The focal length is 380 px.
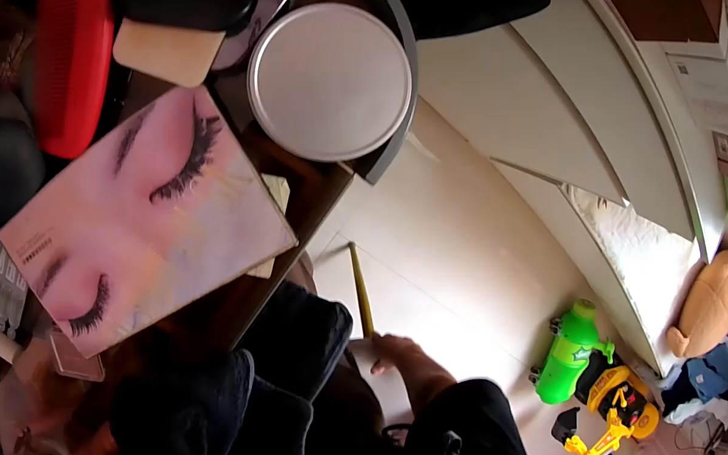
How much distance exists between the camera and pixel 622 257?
78.9 cm

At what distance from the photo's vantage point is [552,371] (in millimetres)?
1331

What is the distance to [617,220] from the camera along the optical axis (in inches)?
29.30

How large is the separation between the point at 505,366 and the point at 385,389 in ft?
3.234

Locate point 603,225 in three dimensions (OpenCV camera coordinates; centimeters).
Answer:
(56.2, -1.2, 73.6)

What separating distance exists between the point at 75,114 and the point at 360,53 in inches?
6.14

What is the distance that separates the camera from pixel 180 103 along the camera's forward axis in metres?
0.170

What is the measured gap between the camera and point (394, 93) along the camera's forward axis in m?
0.185

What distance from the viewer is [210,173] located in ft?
0.610

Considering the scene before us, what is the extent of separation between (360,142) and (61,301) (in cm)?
21.2

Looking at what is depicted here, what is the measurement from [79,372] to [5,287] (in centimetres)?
9.1

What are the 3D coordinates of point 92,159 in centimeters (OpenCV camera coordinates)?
(-14.8, -4.1, 16.4)

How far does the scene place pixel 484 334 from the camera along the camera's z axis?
142.1cm

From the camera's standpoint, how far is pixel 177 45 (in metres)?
0.154

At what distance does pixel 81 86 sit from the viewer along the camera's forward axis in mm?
146

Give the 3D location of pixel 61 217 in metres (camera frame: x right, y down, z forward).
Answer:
(-0.175, -0.008, 0.167)
